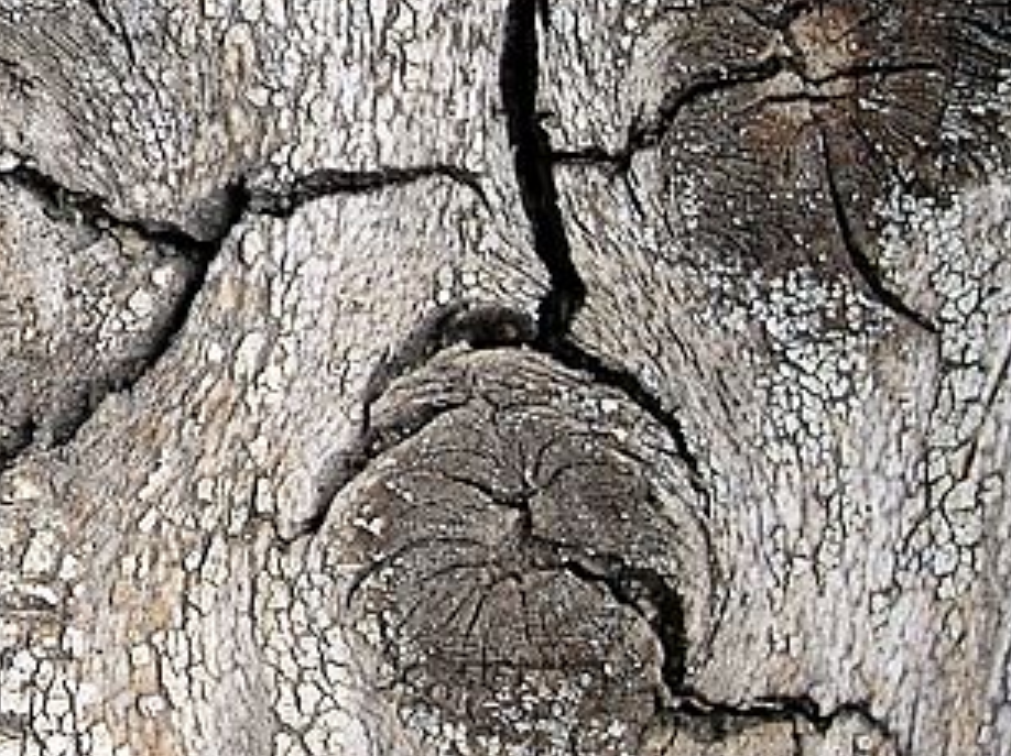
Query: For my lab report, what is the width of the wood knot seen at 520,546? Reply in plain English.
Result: Close to 2.6 cm.
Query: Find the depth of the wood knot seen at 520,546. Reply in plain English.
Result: Maybe 30.3 cm.
